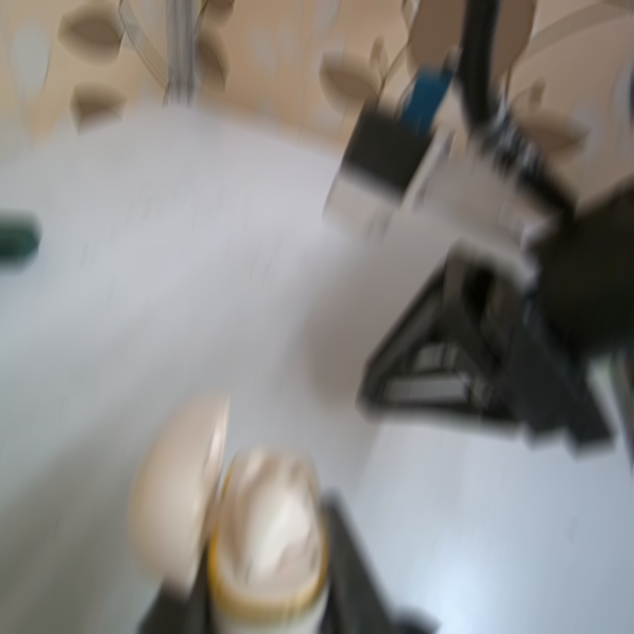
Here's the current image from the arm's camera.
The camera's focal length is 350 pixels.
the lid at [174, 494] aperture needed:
1.6 centimeters
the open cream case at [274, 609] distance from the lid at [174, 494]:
2.6 centimeters
